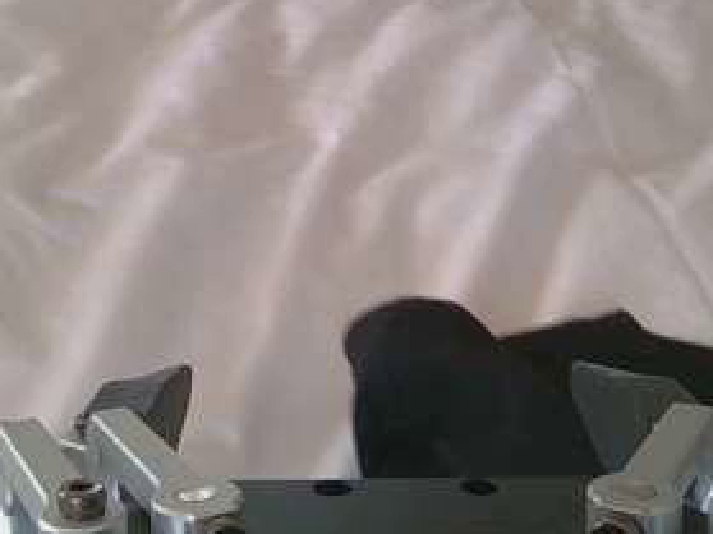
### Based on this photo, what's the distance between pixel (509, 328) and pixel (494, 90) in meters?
~0.305 m.

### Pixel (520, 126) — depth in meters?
~0.647 m.

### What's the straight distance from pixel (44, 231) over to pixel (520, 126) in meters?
~0.321 m.

